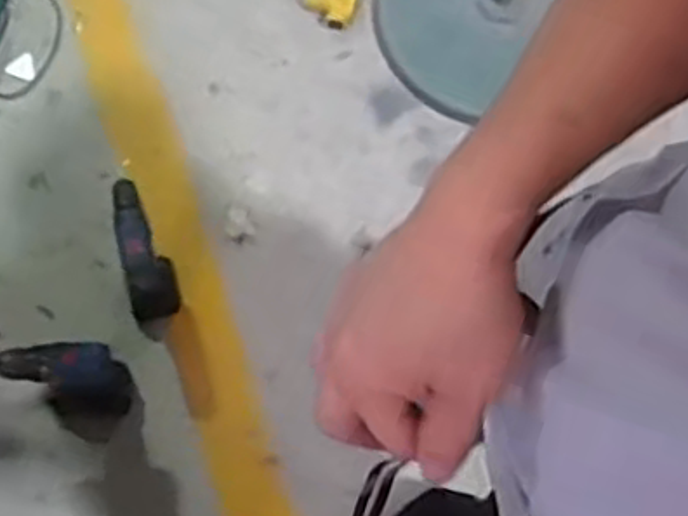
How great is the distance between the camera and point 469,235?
435 millimetres

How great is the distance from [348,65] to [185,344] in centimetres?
55.1

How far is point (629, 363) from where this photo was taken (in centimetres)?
40.2

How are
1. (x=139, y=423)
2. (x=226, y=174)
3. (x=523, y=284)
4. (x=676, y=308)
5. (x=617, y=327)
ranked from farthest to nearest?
(x=226, y=174) > (x=139, y=423) > (x=523, y=284) > (x=617, y=327) > (x=676, y=308)

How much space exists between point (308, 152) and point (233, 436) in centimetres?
48.7

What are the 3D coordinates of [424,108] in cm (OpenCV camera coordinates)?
(13.4, -24.8, 169.9)

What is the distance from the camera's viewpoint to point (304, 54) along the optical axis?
5.722 ft

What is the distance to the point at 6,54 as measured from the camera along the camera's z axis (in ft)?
5.625

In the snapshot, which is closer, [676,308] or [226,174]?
[676,308]

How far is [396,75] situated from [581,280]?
130.9 cm

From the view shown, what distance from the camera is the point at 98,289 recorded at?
1.590 meters

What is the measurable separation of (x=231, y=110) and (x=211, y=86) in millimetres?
57

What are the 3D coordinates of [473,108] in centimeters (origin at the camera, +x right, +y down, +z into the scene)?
(21.6, -24.9, 170.9)

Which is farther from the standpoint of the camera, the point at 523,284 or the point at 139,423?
the point at 139,423

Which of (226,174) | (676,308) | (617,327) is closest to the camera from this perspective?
(676,308)

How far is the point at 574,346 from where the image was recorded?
0.448 m

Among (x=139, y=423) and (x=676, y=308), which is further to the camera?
(x=139, y=423)

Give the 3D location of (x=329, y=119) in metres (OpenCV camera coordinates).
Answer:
(-0.025, -0.232, 1.709)

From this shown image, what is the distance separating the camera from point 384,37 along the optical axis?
1.731 m

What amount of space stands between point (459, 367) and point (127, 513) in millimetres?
1131

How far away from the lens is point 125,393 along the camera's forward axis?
4.974ft

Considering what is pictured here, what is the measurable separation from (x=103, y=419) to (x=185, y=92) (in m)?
0.561

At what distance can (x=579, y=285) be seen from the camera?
45.5 cm
